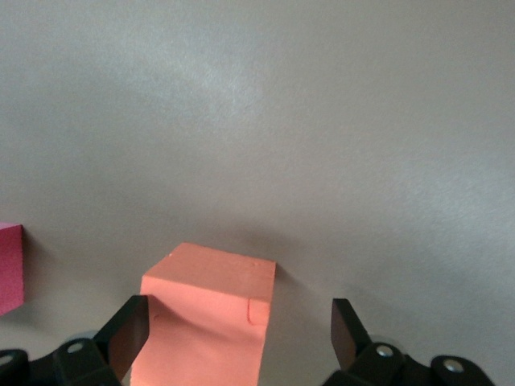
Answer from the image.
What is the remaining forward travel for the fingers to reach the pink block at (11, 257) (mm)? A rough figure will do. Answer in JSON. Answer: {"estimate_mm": 48}
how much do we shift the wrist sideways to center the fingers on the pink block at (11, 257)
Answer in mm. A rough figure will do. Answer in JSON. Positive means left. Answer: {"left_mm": 159}
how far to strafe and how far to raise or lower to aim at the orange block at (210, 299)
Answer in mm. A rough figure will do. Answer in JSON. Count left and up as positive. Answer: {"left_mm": 13, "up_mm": 16}
